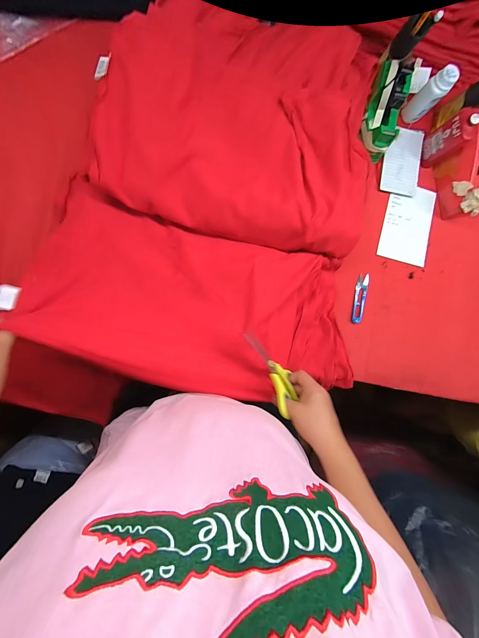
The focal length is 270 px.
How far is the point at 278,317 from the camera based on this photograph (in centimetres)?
49.4

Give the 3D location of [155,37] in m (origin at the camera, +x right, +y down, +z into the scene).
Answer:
(-0.129, -0.432, 0.412)

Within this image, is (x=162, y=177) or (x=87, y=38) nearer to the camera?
(x=162, y=177)

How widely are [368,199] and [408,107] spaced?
18.8cm

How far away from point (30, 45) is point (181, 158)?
364mm

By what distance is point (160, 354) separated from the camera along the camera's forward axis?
451 mm

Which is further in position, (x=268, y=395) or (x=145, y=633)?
(x=268, y=395)

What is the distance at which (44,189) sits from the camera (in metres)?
0.48

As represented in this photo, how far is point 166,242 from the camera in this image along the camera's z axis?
487mm

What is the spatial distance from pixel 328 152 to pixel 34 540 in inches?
24.19

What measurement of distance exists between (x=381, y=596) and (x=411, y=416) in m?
1.53

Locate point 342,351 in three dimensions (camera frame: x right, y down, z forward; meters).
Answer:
(0.211, 0.068, 0.550)

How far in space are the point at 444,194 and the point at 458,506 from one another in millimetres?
891

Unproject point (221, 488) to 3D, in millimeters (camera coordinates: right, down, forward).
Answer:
(-16, 146, 232)

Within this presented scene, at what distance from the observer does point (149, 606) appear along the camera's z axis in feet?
0.51

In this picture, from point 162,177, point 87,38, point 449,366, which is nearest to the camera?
point 162,177

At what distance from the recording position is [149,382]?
438mm

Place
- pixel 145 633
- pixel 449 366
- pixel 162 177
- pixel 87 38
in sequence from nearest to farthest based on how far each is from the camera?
pixel 145 633, pixel 162 177, pixel 87 38, pixel 449 366

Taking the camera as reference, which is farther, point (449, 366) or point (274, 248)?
point (449, 366)

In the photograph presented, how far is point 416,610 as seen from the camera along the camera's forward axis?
190 millimetres

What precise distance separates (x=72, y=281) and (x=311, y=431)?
0.45 metres

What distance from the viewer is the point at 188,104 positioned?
442 mm

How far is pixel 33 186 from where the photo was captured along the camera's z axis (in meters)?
0.48
